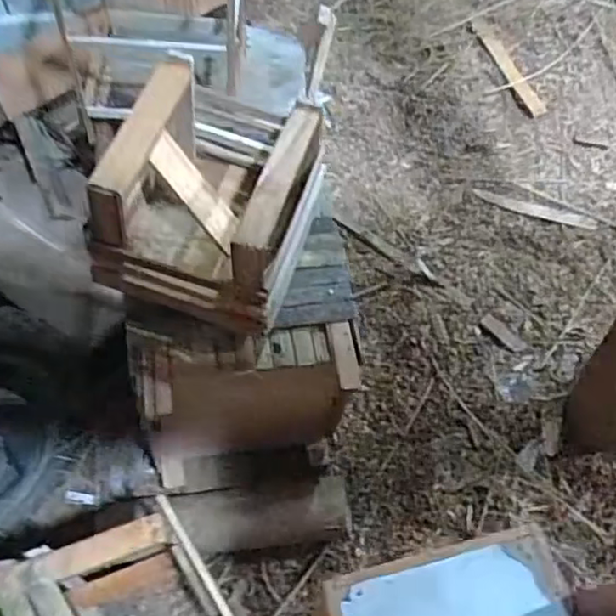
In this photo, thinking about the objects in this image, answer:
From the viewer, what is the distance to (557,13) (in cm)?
137.1

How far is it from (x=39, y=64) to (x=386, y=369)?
0.77 meters

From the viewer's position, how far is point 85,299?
40.70 inches

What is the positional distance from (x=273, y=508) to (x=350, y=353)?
24.9 cm

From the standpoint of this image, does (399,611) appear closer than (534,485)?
Yes

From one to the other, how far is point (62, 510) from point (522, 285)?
0.76 metres

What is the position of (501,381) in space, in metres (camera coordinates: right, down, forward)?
(0.284, 0.108, 0.974)

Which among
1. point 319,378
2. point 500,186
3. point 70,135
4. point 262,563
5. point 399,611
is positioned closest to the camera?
point 399,611

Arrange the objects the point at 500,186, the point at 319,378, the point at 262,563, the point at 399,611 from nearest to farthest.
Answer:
the point at 399,611, the point at 319,378, the point at 262,563, the point at 500,186

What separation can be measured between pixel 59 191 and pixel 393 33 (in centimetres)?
74.5

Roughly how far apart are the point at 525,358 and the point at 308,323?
0.40 meters

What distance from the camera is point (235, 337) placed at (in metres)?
0.74

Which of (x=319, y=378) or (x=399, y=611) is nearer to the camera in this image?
(x=399, y=611)

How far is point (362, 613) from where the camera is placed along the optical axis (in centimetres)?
51.6

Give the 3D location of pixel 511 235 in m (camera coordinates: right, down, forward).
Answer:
(0.341, -0.121, 1.117)

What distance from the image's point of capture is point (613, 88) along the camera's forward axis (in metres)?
1.28

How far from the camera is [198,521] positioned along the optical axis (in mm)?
849

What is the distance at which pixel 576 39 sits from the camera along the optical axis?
4.410 feet

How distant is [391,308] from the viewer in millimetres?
1076

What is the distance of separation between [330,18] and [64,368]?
2.315 feet

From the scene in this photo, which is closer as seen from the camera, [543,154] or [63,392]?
[63,392]

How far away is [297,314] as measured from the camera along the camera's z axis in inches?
29.85

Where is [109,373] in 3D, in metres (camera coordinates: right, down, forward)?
(-0.280, 0.092, 0.947)
